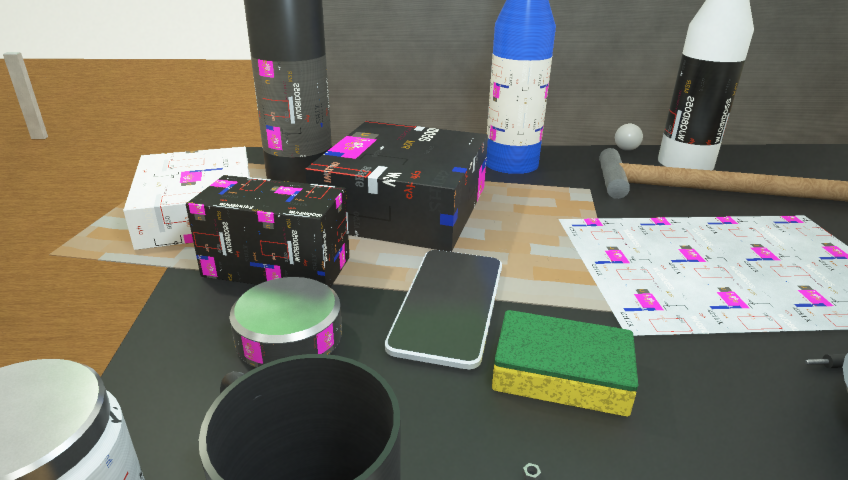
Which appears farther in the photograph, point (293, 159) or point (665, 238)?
point (293, 159)

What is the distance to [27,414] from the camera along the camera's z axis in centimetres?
25.1

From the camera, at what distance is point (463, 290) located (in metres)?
0.512

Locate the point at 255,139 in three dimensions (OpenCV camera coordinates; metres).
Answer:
(-0.915, -0.546, 3.085)

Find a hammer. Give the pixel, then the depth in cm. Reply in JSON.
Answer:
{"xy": [714, 180], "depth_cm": 72.0}

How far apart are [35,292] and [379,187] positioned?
5.698 ft

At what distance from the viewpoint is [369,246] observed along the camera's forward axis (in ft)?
1.946

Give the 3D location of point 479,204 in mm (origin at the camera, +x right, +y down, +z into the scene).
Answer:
(67, -43, 685)

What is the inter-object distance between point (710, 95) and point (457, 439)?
593 millimetres

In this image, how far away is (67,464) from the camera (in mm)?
240

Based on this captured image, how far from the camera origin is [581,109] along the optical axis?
1.048m

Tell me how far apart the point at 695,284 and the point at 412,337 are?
0.284 metres

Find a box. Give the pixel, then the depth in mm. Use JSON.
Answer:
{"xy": [172, 189], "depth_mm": 598}

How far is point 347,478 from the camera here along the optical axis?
34.0 centimetres

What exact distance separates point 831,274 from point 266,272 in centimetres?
54.8

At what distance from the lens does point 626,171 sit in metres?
0.736

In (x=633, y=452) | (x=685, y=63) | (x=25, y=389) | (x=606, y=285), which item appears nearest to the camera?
(x=25, y=389)

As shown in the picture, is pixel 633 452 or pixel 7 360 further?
pixel 7 360

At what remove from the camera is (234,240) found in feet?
1.666
